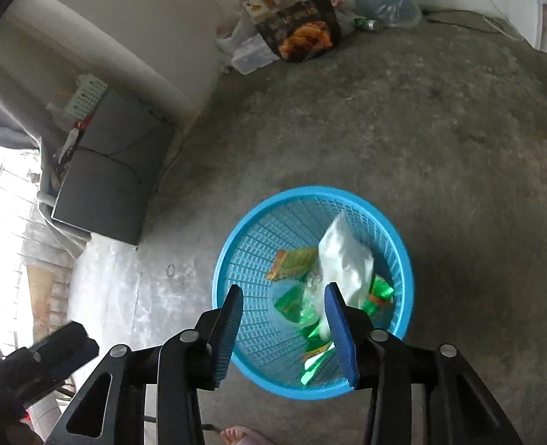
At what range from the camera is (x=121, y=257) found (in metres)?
0.961

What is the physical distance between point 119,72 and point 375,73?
104.1 centimetres

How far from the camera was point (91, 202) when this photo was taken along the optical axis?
69.7cm

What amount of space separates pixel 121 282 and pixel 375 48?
1453mm

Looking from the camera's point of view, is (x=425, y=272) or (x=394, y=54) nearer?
(x=425, y=272)

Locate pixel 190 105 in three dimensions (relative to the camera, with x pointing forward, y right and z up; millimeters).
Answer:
(959, -386, 543)

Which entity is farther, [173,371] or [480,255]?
[480,255]

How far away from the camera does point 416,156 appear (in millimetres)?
469

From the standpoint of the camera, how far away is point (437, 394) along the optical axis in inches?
1.78

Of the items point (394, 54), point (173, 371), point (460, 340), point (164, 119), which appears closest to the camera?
point (173, 371)

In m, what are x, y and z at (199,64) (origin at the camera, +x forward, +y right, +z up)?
(0.937, -0.369, 0.779)

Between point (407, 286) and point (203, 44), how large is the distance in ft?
4.271

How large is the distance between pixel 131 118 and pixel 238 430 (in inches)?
45.68

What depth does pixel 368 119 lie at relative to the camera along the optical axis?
57.2 centimetres

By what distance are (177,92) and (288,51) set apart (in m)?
0.514

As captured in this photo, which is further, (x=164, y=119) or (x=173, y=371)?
(x=164, y=119)

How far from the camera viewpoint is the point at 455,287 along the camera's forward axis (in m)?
0.339

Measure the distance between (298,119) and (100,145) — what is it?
756 millimetres

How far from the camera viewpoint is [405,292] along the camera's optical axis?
0.733ft

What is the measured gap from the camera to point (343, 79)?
678mm

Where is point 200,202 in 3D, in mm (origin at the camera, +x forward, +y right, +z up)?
(770, -244, 68)

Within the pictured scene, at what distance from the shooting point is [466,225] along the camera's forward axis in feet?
1.193

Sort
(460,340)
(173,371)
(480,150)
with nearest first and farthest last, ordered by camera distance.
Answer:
(173,371), (460,340), (480,150)
